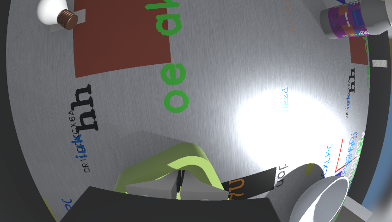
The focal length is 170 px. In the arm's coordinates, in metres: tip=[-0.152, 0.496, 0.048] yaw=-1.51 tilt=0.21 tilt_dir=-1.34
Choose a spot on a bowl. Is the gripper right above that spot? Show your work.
Bowl: pixel (323, 203)
Where the gripper would land: (179, 167)
Gap right in the image ≈ 0.249 m
Gap up in the image ≈ -0.113 m
Image right, in the arm's axes = (cos(yaw), sin(yaw)) = (cos(-1.51), sin(-1.51)) = (0.061, -0.998)
Image up, in the arm's axes = (-sin(yaw), cos(yaw)) = (0.998, 0.061)
Move = gap right * image right + gap up * image up = 0.249 * (0.061, -0.998) + (-0.113) * (0.998, 0.061) = (-0.098, -0.255) m
Goal = tip + move = (-0.152, 0.496) + (-0.098, -0.255) = (-0.250, 0.241) m
Length of the move = sqrt((-0.098)^2 + (-0.255)^2) = 0.273 m
Lined up (within 0.02 m)? 0.273 >= 0.02, so no
